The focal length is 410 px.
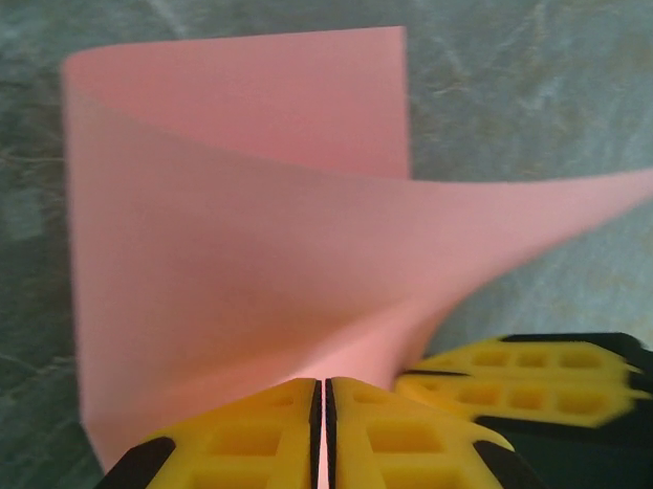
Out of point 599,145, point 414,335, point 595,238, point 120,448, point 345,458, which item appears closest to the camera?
point 345,458

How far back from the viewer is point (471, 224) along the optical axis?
5.76 inches

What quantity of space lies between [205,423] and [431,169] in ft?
0.304

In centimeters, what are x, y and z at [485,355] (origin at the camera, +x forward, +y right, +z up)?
(13.5, 5.2, -3.6)

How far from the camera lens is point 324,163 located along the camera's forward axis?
9.7cm

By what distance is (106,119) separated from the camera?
6.5 cm

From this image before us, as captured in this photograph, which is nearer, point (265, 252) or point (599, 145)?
point (265, 252)

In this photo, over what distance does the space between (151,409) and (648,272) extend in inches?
16.71

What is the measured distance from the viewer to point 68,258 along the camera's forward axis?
0.066m

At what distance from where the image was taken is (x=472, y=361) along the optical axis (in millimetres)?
133

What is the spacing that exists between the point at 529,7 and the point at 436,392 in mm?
131

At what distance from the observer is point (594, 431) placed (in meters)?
0.090

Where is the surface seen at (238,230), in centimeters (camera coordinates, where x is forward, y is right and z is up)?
(8.4, -1.8, 0.3)

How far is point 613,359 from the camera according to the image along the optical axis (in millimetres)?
115

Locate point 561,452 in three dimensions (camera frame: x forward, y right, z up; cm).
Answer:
(9.1, 5.1, -4.6)

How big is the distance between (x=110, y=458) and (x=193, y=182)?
5.5cm

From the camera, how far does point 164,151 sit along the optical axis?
72 millimetres

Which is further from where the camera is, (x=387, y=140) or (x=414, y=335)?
(x=414, y=335)

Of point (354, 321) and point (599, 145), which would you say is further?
point (599, 145)

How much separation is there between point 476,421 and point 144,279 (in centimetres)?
8.5

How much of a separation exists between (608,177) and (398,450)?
23.3 cm

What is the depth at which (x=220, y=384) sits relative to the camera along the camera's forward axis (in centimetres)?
8.9

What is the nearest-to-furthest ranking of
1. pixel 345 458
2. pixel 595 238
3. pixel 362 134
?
pixel 345 458, pixel 362 134, pixel 595 238
